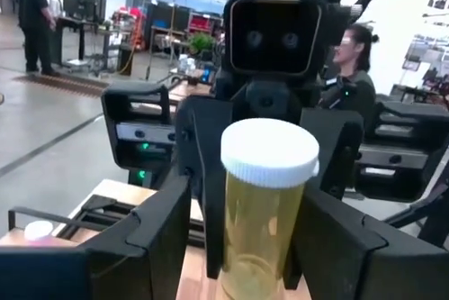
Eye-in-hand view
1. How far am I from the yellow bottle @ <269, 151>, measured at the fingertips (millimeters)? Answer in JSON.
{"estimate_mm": 28}
